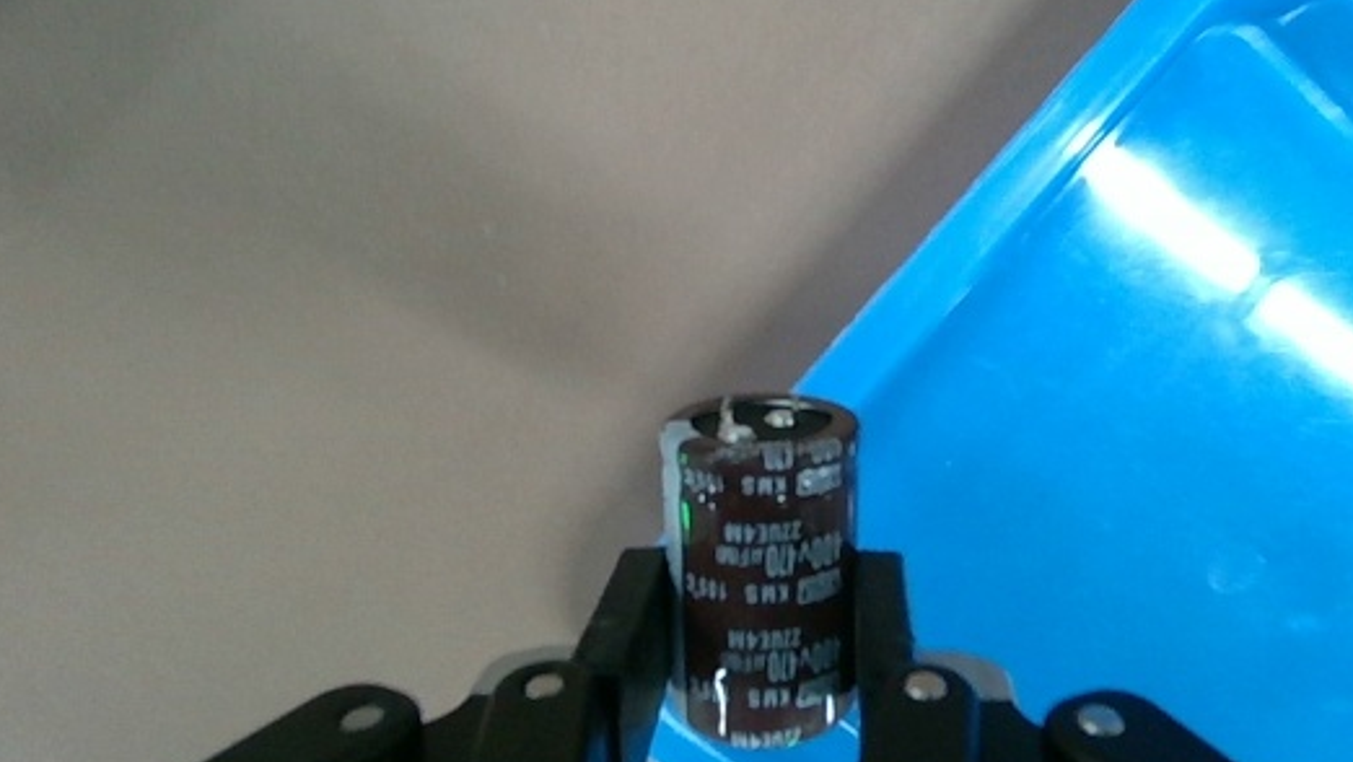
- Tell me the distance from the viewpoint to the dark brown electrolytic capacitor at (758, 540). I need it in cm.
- around 14.3 cm
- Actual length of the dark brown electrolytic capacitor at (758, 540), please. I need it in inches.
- around 2.0 in
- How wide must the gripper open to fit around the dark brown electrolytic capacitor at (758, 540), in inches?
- around 1.0 in
